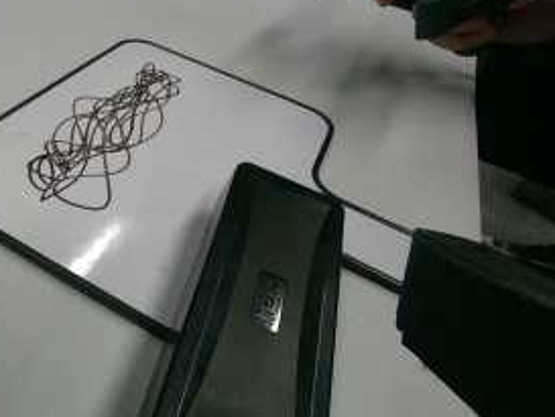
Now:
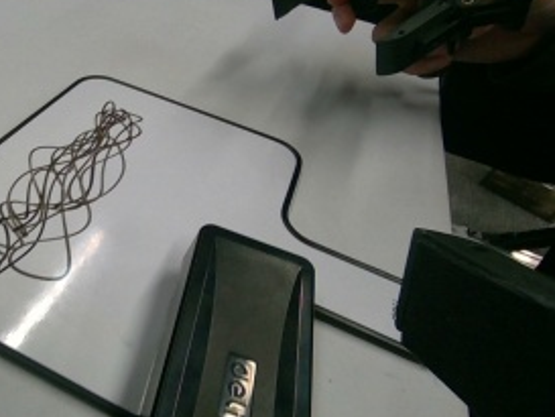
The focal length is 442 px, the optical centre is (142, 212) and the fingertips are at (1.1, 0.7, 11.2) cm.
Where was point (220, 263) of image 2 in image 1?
[255, 195]
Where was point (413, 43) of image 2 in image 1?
[454, 6]
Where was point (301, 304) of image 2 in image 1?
[330, 238]
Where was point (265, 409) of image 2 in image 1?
[293, 320]
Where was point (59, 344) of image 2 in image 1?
[99, 264]
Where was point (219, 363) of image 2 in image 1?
[252, 277]
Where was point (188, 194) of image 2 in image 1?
[222, 147]
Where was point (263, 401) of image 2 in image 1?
[291, 313]
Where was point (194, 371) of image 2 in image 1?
[228, 280]
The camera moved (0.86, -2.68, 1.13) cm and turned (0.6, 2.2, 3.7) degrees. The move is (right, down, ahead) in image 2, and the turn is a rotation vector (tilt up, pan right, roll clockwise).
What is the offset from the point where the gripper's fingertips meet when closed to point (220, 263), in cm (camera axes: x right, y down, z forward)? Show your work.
In image 1: (255, 195)
Lens distortion: small
Corrected for the turn = (255, 195) rotated by (-0.6, -2.2, -3.7) degrees = (236, 193)
Shift in y = 193 − 263 = -70 px
Pixels from centre = 193 − 212 = -19 px
Depth = (focal length × move down − pixels from centre × move ahead) / shift = (442 × (-2.68) − (-19) × 1.13) / (-70) = (-1184.56 − (-21.47)) / (-70) = -1163.09 / (-70) = 16.6 cm
Right of the camera = (x − centre x) × depth / focal length = (220 − 142) × 16.6 / 442 = 2.9 cm
Down from the camera = (y − centre y) × depth / focal length = (263 − 212) × 16.6 / 442 = 1.9 cm
Offset = (right, down, depth) − fingertips = (2.9, 1.9, 16.6) − (1.1, 0.7, 11.2) = (1.8, 1.2, 5.4) cm
Between the fingers? no
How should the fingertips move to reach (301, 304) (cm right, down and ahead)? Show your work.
In image 1: (330, 238)
Lens distortion: small
Corrected for the turn = (330, 238) rotated by (-0.6, -2.2, -3.7) degrees = (312, 231)
Shift in y = 231 − 304 = -73 px
Pixels from centre = 231 − 212 = 19 px
Depth = (focal length × move down − pixels from centre × move ahead) / shift = (442 × (-2.68) − 19 × 1.13) / (-73) = (-1184.56 − 21.47) / (-73) = -1206.03 / (-73) = 16.5 cm
Right of the camera = (x − centre x) × depth / focal length = (301 − 142) × 16.5 / 442 = 5.9 cm
Down from the camera = (y − centre y) × depth / focal length = (304 − 212) × 16.5 / 442 = 3.4 cm
Offset = (right, down, depth) − fingertips = (5.9, 3.4, 16.5) − (1.1, 0.7, 11.2) = (4.8, 2.7, 5.3) cm
Between the fingers? no
